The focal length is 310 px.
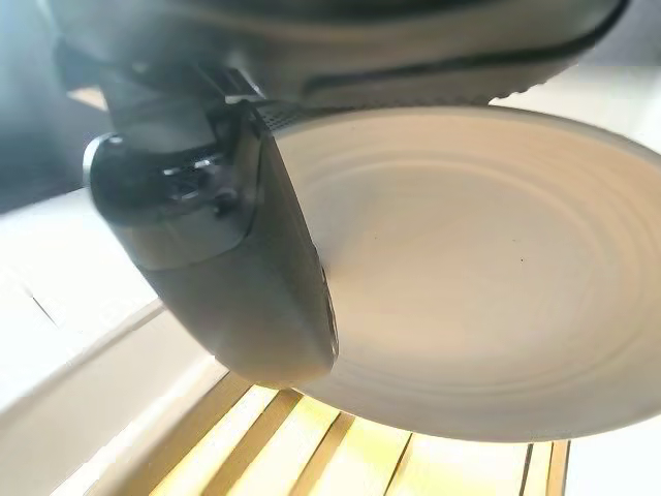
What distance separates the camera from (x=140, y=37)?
39mm

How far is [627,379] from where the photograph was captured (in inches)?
4.67

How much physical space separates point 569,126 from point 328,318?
0.070 meters

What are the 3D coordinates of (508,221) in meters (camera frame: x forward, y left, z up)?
(0.092, -0.053, 0.011)

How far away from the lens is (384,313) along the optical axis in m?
0.124

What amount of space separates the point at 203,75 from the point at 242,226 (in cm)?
2.2

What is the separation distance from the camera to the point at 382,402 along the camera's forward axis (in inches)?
7.21

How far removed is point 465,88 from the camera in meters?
0.062

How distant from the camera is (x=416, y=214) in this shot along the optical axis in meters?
0.095

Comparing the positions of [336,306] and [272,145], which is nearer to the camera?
[272,145]

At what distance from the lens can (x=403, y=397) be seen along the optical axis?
18.0cm

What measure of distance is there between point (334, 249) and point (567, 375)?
116 mm

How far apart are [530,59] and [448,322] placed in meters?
0.093

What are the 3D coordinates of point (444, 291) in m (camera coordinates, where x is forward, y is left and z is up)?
(0.113, -0.042, -0.012)

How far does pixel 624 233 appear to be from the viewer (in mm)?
83

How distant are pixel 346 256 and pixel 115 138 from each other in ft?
0.246

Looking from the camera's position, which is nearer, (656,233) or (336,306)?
(656,233)

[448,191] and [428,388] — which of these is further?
[428,388]

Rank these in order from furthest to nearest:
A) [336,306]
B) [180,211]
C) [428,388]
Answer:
[428,388]
[336,306]
[180,211]

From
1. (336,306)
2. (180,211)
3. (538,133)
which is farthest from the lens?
(336,306)

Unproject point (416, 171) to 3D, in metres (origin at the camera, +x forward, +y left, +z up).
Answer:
(0.085, -0.024, 0.024)

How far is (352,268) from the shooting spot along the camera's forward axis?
0.364 ft
